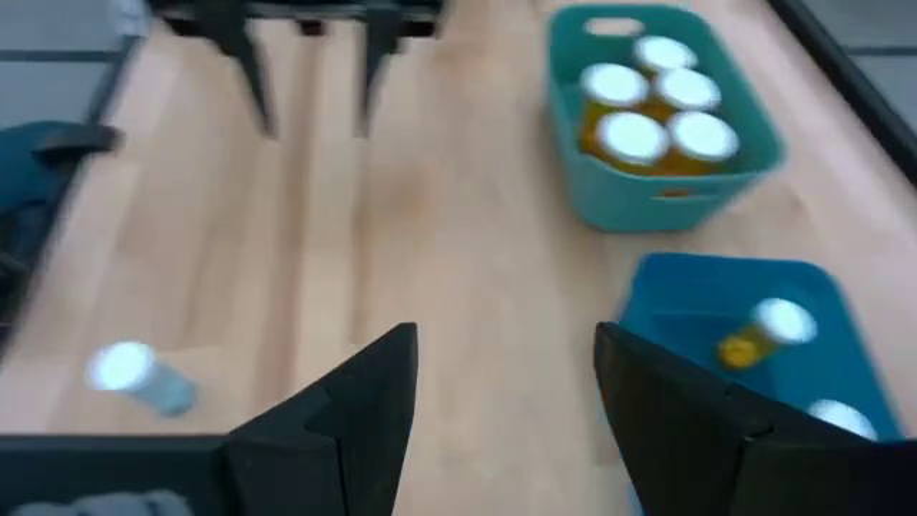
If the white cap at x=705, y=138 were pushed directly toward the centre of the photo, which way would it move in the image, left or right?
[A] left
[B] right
[A]
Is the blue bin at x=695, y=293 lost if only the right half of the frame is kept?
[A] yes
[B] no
[B]
